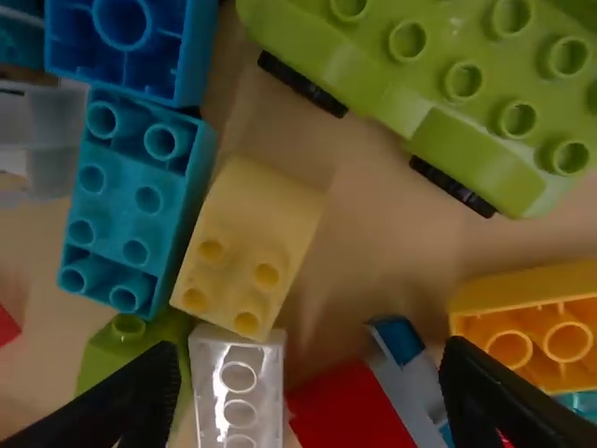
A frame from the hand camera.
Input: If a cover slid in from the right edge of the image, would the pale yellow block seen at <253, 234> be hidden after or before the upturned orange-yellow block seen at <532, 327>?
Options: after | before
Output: after
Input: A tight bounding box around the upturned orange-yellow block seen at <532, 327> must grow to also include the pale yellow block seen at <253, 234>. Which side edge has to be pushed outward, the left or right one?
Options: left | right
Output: left
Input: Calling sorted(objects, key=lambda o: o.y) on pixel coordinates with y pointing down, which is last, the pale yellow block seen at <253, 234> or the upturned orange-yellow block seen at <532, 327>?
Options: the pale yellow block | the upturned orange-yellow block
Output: the upturned orange-yellow block
